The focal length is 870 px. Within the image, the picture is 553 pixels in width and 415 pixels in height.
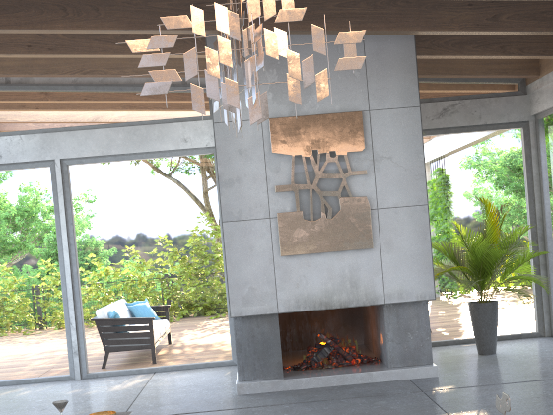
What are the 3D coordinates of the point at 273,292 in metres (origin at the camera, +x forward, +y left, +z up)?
(8.57, 0.03, -0.84)

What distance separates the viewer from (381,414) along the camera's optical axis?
705cm

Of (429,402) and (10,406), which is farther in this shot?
(10,406)

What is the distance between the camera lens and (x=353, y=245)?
337 inches

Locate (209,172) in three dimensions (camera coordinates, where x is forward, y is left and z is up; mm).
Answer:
(10742, 817, 416)

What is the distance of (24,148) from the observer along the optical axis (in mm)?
10632

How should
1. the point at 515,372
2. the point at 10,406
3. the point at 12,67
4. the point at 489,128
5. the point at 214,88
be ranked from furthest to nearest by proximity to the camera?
the point at 489,128 → the point at 12,67 → the point at 10,406 → the point at 515,372 → the point at 214,88

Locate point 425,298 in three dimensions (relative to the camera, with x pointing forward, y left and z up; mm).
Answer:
(8609, -1477, -900)

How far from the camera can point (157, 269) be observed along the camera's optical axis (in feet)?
35.1

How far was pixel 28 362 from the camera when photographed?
10604mm

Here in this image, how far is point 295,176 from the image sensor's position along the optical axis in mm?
8587

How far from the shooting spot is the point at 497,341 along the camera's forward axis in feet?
35.0

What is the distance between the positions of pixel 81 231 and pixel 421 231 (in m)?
4.32

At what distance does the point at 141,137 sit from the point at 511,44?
4419 millimetres

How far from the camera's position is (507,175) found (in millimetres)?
10841

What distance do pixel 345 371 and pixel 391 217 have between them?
5.32 feet

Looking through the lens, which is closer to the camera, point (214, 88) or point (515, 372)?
point (214, 88)

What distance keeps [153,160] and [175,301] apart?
174 centimetres

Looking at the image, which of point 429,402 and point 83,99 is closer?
point 429,402

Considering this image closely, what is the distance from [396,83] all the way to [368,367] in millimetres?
2871

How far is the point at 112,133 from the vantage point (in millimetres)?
10666

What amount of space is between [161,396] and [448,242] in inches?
163

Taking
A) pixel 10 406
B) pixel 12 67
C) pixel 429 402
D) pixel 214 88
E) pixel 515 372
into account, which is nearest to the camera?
pixel 214 88
